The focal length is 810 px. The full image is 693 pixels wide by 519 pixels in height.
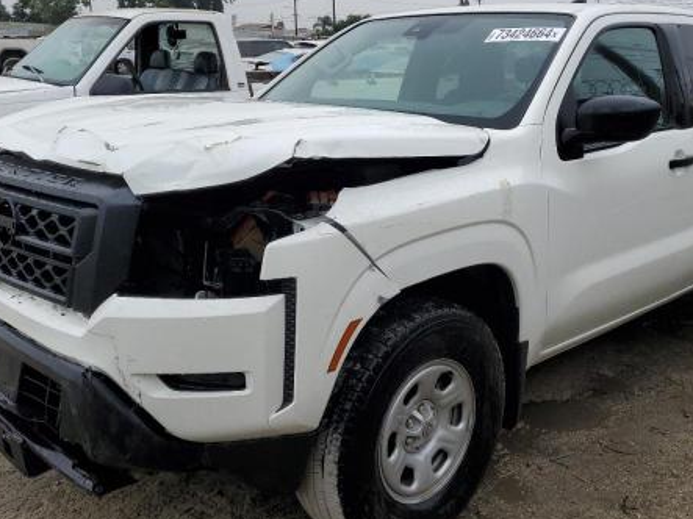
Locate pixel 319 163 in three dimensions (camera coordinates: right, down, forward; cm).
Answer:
(-7, -27, 231)

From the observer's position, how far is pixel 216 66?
6.94 metres

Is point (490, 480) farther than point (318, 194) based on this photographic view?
Yes

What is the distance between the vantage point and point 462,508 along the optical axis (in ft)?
9.64

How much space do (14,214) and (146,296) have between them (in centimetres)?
60

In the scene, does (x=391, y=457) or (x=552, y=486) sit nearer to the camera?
(x=391, y=457)

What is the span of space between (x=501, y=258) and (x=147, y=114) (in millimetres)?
1355

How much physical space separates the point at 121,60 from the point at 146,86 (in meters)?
0.34

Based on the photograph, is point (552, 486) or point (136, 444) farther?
point (552, 486)

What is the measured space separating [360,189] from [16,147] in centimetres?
118

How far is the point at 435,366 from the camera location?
268 centimetres

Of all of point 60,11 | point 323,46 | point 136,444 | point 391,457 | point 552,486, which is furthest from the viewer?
point 60,11

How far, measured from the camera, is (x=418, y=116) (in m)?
3.05

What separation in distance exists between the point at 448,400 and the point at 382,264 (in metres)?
0.65

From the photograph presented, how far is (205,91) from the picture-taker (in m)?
6.77

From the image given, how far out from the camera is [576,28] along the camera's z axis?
128 inches

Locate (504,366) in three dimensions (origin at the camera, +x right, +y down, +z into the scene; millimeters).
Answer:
(604, 409, 3073)

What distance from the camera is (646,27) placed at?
3.71 metres

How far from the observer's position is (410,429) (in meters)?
2.71

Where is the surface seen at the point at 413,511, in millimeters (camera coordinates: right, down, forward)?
(227, 845, 2736)

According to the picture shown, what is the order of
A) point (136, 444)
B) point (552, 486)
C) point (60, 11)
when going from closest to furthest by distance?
1. point (136, 444)
2. point (552, 486)
3. point (60, 11)

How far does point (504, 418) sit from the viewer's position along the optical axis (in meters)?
3.18

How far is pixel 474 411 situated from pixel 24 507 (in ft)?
5.70
